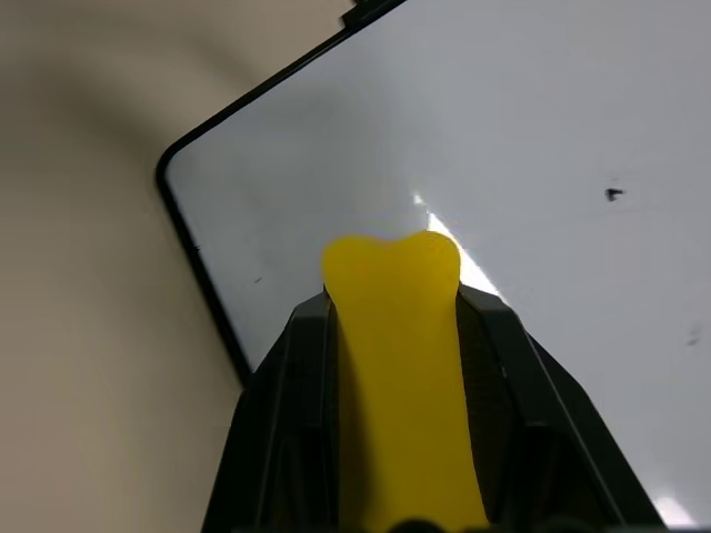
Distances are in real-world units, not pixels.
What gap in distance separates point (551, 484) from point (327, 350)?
39 mm

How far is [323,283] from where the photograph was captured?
0.340 feet

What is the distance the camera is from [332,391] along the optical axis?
6.8 centimetres

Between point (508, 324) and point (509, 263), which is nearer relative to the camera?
point (508, 324)

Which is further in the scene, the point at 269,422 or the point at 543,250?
the point at 543,250

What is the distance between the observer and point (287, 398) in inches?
2.59

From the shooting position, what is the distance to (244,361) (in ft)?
0.349

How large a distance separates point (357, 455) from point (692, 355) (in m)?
0.077

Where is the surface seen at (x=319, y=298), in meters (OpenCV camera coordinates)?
(-0.007, 0.007, 0.095)

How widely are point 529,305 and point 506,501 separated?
0.166 feet

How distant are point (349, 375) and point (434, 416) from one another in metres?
0.018

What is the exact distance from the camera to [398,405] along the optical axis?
0.280 ft

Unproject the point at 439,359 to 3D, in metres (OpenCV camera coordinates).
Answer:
(0.018, 0.019, 0.088)

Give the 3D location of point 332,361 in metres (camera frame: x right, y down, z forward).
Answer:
(-0.003, 0.016, 0.074)

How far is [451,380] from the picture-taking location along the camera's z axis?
8.7 centimetres

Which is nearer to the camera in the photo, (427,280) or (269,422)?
(269,422)

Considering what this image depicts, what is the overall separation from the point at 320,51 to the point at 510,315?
3.78 inches

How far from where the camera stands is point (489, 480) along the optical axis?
71mm

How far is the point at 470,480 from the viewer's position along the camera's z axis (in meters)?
0.080

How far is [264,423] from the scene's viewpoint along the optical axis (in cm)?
6.3
